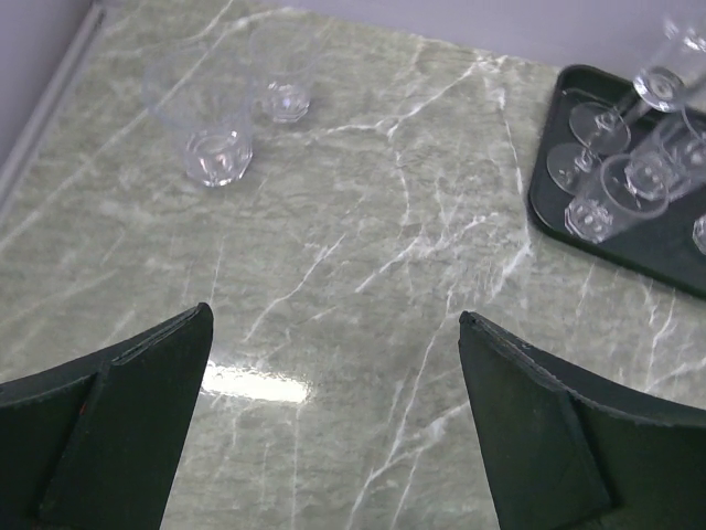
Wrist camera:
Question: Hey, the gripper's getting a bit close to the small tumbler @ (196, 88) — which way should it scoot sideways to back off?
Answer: Right

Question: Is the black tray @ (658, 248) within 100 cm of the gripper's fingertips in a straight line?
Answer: Yes

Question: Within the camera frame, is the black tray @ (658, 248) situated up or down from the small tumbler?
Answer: Down

